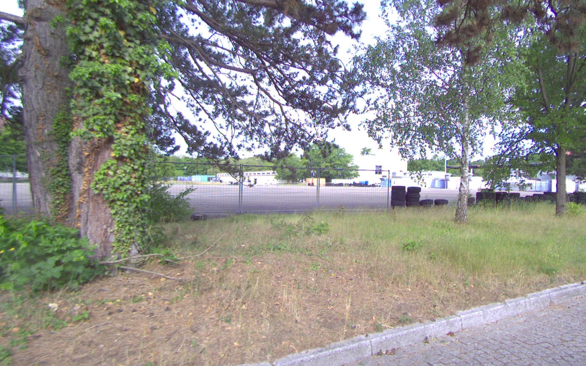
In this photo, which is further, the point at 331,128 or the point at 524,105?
the point at 524,105

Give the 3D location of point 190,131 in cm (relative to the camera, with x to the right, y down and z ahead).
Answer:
(-330, -161, 1098)

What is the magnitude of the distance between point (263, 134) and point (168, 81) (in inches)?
275

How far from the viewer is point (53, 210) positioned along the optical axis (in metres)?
5.46

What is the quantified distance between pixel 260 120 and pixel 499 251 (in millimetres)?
7235

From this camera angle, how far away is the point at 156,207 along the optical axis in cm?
1033

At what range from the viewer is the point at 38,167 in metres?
5.40

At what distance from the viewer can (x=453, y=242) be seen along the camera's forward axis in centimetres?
581

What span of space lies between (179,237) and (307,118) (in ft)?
19.3

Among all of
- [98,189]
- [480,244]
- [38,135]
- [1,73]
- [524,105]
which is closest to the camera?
[98,189]

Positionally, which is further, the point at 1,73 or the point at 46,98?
the point at 1,73

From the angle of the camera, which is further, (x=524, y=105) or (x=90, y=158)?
(x=524, y=105)

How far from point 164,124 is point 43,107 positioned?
6.43 metres

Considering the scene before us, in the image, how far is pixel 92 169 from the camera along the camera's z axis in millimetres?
3870

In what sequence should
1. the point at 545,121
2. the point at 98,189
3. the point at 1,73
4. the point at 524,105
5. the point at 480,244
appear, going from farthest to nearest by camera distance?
the point at 524,105, the point at 545,121, the point at 1,73, the point at 480,244, the point at 98,189

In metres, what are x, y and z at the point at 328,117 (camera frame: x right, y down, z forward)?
(1.13, -2.00, 10.62)

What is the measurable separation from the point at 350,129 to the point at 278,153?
2.49 meters

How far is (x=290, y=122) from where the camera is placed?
10775 mm

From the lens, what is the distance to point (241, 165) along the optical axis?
1353cm

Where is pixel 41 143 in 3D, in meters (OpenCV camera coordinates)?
(-3.94, -0.60, 5.44)

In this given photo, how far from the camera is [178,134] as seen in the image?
10474 mm

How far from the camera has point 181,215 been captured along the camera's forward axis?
10471 mm

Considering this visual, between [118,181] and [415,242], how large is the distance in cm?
468
